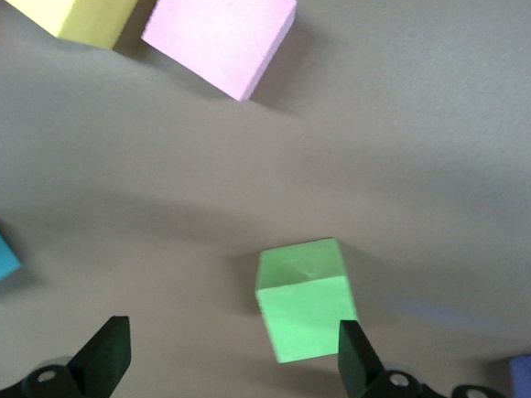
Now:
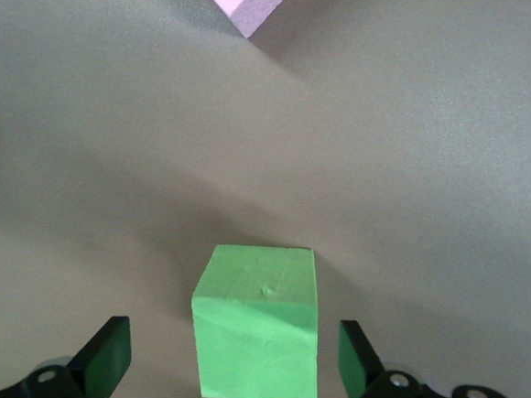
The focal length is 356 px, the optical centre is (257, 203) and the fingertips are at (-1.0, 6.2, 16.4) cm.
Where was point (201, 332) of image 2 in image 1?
[269, 314]
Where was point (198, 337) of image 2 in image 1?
[267, 318]
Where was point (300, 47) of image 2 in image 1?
[287, 94]
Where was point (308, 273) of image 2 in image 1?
[335, 254]
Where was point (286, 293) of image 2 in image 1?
[321, 272]
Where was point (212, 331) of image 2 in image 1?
[276, 312]
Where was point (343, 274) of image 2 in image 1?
[363, 250]
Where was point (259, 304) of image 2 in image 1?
[304, 284]
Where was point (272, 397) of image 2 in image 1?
[330, 350]
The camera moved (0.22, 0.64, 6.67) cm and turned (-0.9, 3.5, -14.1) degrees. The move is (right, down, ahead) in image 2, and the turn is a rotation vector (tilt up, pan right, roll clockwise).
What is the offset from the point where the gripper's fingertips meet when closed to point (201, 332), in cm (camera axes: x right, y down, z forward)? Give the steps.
Match in image 1: (269, 314)
Lens distortion: small
With the camera's turn undone = (269, 314) rotated by (0.9, -3.5, 14.1) degrees = (221, 305)
Parallax in y = 305 - 332 = -27 px
Pixels from centre = 305 - 203 = 102 px
Depth = (focal length * move down - pixels from centre * move ahead) / parallax = (356 * 0.64 - 102 * 6.67) / (-27) = (227.84 - 680.34) / (-27) = -452.5 / (-27) = 16.8 cm
Right of the camera = (x - centre x) * depth / focal length = (201 - 257) * 16.8 / 356 = -2.6 cm
Down from the camera = (y - centre y) * depth / focal length = (332 - 203) * 16.8 / 356 = 6.1 cm
Offset = (right, down, depth) - fingertips = (-2.6, 6.1, 16.8) - (-1.0, 6.2, 16.4) = (-1.6, -0.1, 0.4) cm
Between the fingers? yes
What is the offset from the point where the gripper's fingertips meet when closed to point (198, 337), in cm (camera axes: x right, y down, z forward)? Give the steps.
Match in image 1: (267, 318)
Lens distortion: small
With the camera's turn undone = (267, 318) rotated by (0.9, -3.5, 14.1) degrees = (218, 309)
Parallax in y = 309 - 337 = -28 px
Pixels from centre = 309 - 203 = 106 px
Depth = (focal length * move down - pixels from centre * move ahead) / parallax = (356 * 0.64 - 106 * 6.67) / (-28) = (227.84 - 707.02) / (-28) = -479.18 / (-28) = 17.1 cm
Right of the camera = (x - centre x) * depth / focal length = (198 - 257) * 17.1 / 356 = -2.8 cm
Down from the camera = (y - centre y) * depth / focal length = (337 - 203) * 17.1 / 356 = 6.4 cm
Offset = (right, down, depth) - fingertips = (-2.8, 6.4, 17.1) - (-1.0, 6.2, 16.4) = (-1.8, 0.2, 0.7) cm
Between the fingers? maybe
